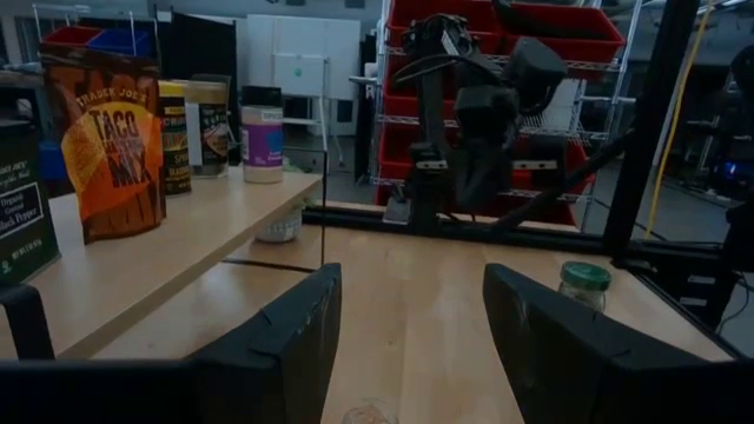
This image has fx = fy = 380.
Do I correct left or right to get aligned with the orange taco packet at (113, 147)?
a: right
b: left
b
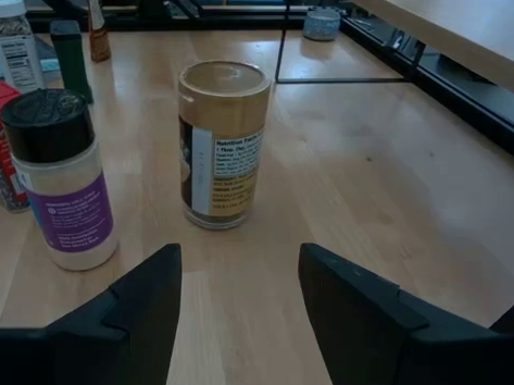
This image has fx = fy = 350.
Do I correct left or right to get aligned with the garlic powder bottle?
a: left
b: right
a
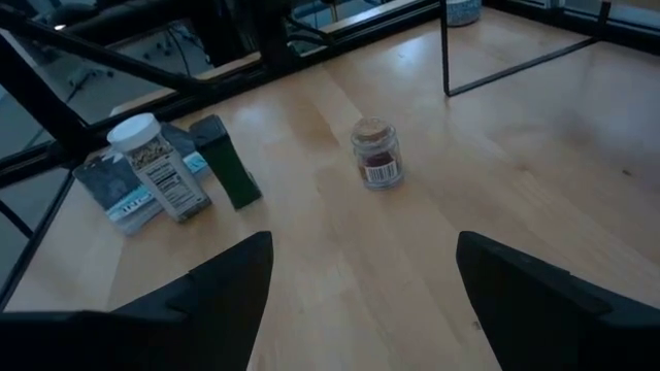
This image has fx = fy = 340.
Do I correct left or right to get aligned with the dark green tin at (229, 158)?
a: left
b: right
a
